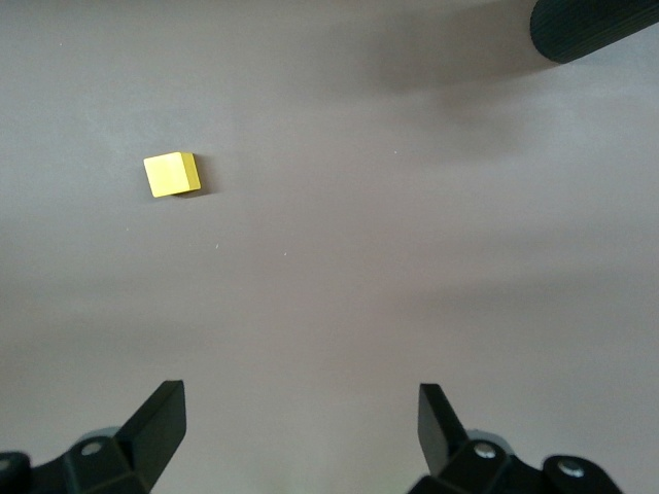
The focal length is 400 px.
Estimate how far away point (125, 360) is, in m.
0.608
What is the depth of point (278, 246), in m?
0.570
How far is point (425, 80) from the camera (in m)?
0.523
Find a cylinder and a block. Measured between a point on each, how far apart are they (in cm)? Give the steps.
Cylinder: pixel (588, 26), depth ≈ 39.6 cm
Block: pixel (169, 173), depth ≈ 50.4 cm
Offset in the image plane ≈ 48.1 cm
Depth offset = 50.4 - 39.6 = 10.8 cm
Total distance = sqrt(offset in the image plane^2 + depth offset^2) = sqrt(48.1^2 + 10.8^2) = 49.3 cm
